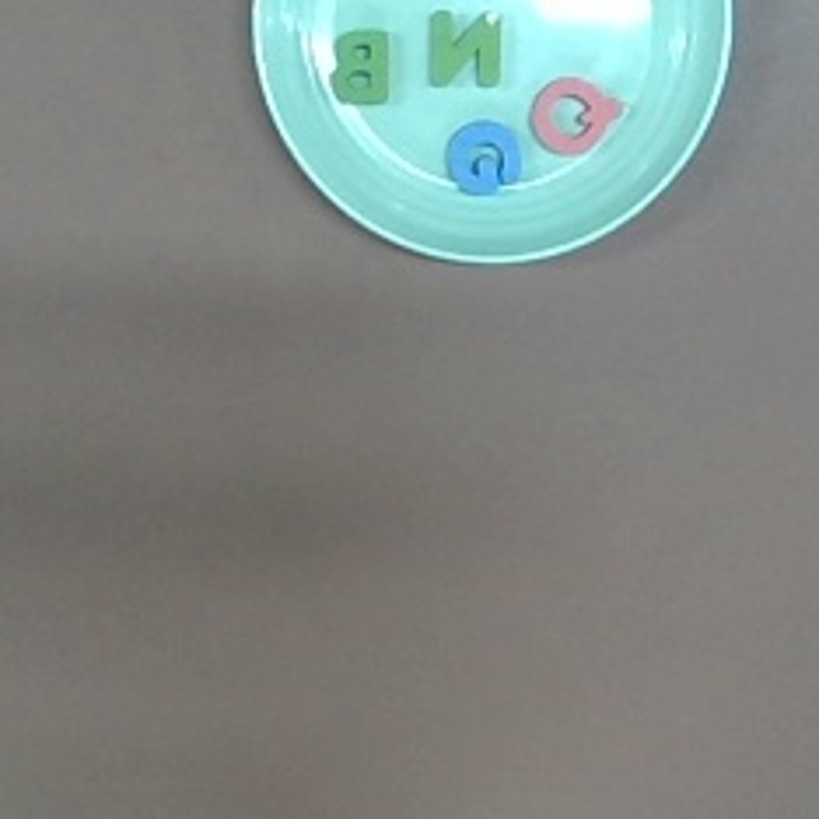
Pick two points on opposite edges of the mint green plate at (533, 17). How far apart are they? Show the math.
Real size ~ 19.8 cm
Edges: (253, 17), (729, 17)
Size in pixels = 729 - 253 = 476 px
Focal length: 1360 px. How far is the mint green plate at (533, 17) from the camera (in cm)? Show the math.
Distance from the camera = focal length * real size / size in pixels = 1360 * 19.8 / 476 = 56.6 cm
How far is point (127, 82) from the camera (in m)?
0.592
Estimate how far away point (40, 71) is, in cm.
59.2
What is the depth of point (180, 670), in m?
0.644
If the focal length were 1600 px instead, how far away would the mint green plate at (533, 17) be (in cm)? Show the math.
Distance from the camera = focal length * real size / size in pixels = 1600 * 19.8 / 476 = 66.6 cm
